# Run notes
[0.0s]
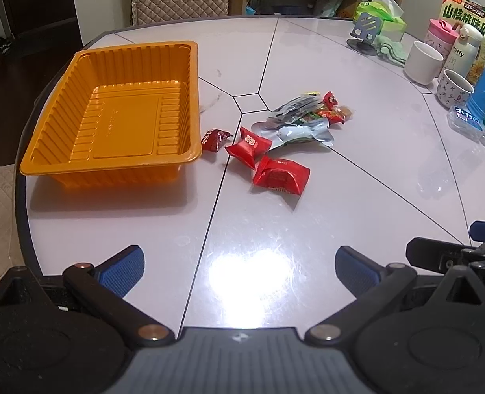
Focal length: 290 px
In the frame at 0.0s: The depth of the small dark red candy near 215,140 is 38.2cm.
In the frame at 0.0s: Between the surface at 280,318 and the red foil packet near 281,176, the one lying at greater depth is the red foil packet near 281,176.
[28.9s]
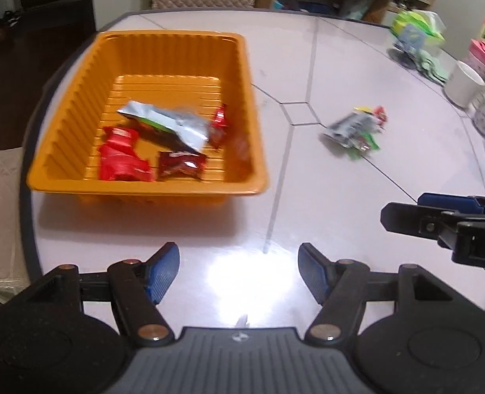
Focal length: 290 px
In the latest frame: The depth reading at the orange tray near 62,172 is 25.3cm.
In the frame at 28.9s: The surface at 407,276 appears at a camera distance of 8.3cm.
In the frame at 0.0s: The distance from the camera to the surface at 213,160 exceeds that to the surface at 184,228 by 5.9cm.
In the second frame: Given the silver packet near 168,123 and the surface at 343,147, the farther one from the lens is the surface at 343,147.
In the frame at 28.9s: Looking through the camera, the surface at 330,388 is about 4.5cm away.
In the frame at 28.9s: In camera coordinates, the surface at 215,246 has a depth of 28.3cm.
